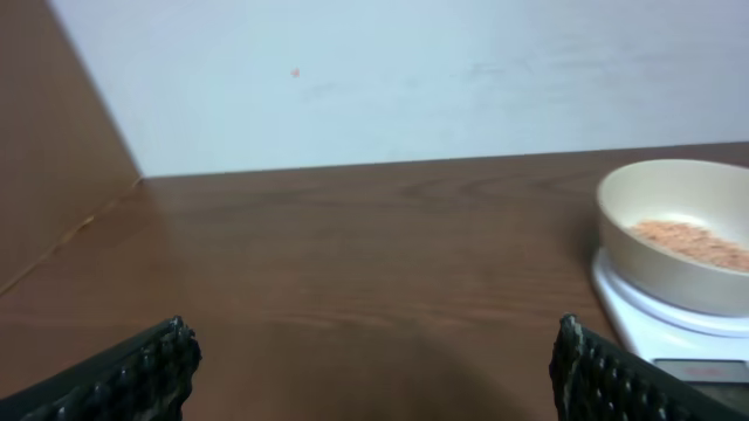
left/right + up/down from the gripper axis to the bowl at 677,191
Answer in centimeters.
Right by 30.0 cm, down by 7.6 cm
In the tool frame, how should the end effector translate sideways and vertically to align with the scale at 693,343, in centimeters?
Right by 24.9 cm, down by 15.2 cm
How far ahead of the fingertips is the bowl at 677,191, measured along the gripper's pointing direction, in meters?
About 0.277 m
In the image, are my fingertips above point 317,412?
Yes
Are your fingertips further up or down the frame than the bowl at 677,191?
Down
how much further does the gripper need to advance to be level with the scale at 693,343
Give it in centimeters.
About 15.0 cm
